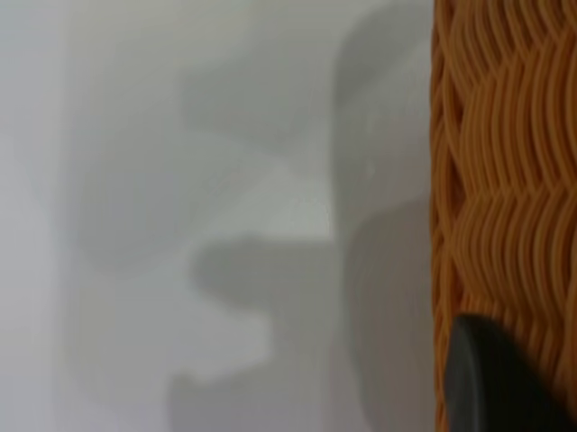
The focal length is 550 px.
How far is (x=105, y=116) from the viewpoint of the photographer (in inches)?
10.28

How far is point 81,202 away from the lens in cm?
25.9

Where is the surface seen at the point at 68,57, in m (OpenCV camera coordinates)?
(-0.108, -0.079, 0.265)

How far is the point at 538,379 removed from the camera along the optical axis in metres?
0.098

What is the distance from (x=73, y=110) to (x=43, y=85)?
2.0 centimetres

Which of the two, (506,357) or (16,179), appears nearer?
(506,357)

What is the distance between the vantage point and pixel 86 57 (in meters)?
0.263

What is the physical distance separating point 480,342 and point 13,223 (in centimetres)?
23.0

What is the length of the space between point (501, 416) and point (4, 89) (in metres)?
0.266

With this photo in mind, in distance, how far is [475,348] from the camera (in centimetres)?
10.7

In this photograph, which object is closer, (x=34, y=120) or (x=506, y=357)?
(x=506, y=357)

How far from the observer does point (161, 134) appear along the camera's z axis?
25.7 centimetres

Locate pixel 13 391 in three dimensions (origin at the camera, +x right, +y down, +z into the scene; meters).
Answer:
(-0.129, 0.078, 0.257)

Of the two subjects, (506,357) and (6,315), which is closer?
(506,357)

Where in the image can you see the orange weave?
[504,180]

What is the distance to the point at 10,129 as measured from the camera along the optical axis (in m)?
0.266

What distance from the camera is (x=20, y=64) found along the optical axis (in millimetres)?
267
